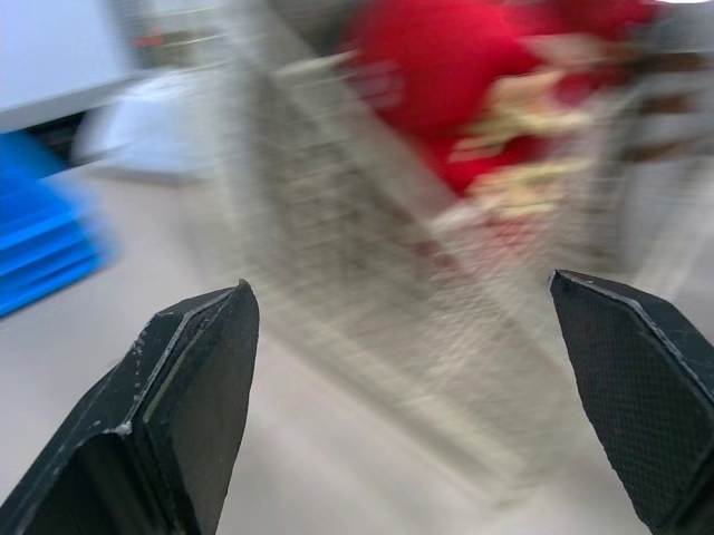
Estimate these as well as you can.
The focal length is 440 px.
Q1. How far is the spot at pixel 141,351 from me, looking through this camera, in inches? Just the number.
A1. 2.6

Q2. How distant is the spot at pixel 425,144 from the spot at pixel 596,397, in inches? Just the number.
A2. 3.6

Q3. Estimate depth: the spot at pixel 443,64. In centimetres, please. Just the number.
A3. 12.6

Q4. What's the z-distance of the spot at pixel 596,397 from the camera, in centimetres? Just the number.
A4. 8.3

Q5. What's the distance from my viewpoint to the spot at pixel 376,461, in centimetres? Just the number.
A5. 23.7

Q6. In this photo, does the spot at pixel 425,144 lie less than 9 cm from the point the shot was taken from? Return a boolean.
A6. False

